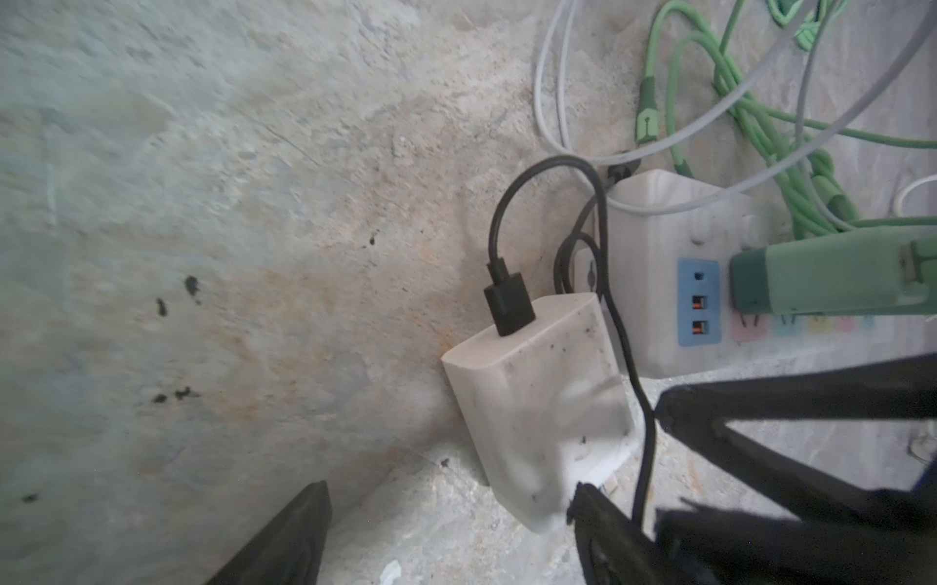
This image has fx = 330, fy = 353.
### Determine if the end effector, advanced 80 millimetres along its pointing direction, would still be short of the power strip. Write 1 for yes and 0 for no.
0

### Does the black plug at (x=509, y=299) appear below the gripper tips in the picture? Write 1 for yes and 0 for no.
0

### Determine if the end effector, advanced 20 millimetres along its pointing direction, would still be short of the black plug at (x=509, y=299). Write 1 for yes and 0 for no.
1

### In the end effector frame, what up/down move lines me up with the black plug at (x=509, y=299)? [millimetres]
up by 42

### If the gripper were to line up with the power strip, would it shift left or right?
right

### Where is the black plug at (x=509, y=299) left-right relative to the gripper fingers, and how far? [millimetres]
right by 20

